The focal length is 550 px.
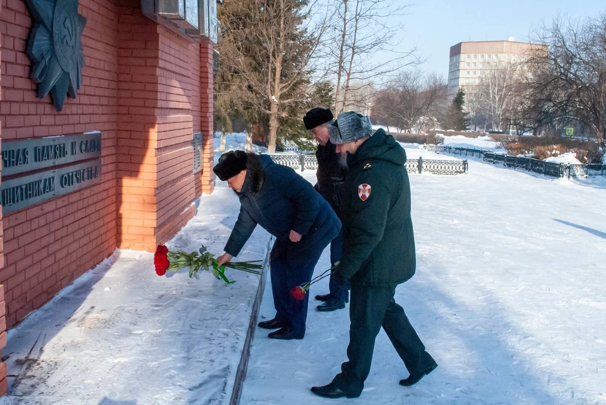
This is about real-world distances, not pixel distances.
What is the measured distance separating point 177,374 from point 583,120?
32639 mm

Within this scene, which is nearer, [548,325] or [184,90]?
[548,325]

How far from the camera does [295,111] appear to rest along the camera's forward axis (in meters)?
25.8

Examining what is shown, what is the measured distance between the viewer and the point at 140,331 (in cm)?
353

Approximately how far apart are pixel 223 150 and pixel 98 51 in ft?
83.5

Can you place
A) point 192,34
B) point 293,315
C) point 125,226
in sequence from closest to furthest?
1. point 293,315
2. point 125,226
3. point 192,34

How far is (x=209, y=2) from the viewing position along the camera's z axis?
7.13 metres

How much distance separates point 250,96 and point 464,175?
10594 mm

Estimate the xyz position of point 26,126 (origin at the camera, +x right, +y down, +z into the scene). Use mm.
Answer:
(-1771, -487, 3545)

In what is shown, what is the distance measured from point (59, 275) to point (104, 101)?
174cm

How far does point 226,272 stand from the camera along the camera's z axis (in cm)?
494

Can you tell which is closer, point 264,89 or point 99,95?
point 99,95

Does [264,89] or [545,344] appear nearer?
[545,344]

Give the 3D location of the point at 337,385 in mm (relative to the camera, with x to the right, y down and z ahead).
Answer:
(209, 1111, 3369)

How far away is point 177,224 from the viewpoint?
6.42 metres

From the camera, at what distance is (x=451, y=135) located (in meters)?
57.6

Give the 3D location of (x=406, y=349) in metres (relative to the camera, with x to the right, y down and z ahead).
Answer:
(0.65, 0.93, 3.49)

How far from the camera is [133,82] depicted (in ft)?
17.6

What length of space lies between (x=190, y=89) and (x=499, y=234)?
5450 mm

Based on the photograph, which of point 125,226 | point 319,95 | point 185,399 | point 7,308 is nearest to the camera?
point 185,399

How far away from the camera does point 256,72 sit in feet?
82.4

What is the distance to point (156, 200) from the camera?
5457mm

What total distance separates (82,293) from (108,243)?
43.1 inches
